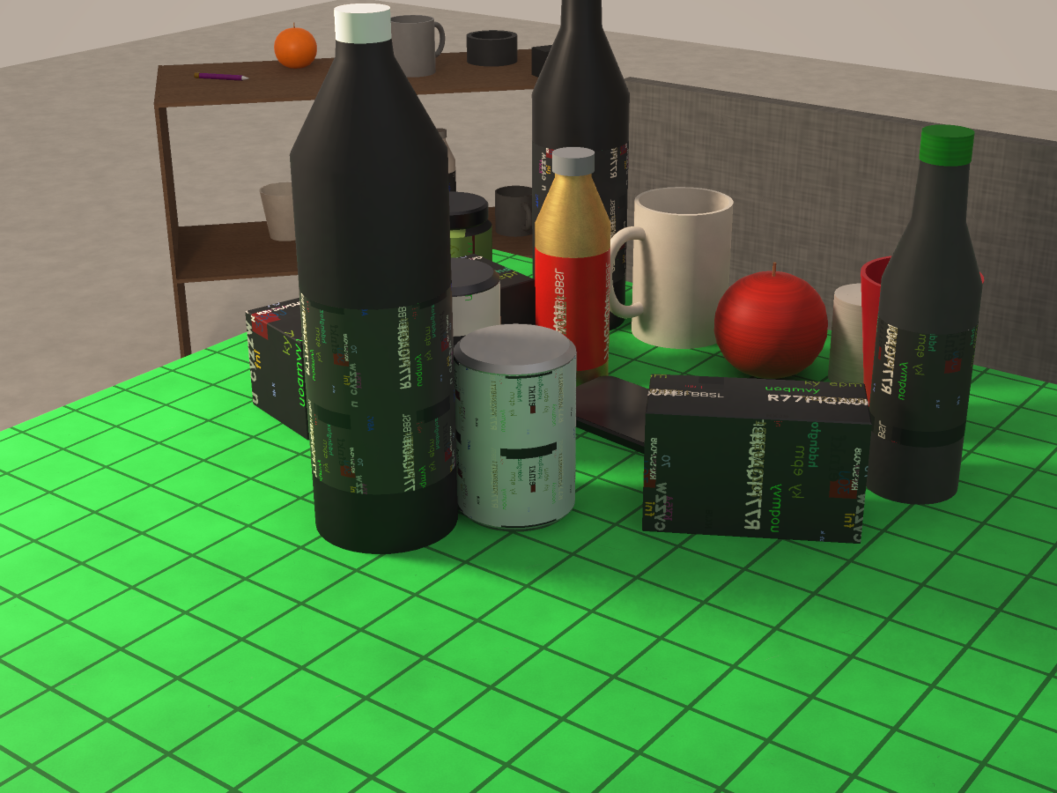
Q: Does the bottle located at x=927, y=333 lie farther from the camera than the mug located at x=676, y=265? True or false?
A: False
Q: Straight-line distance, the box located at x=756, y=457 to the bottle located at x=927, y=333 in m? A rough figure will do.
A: 0.13 m
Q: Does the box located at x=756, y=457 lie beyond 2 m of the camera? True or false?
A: False
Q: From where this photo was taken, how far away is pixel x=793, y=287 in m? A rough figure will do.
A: 1.11 m
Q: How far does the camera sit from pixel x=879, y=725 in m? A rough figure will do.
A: 0.75 m
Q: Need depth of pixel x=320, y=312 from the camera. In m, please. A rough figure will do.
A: 0.85 m
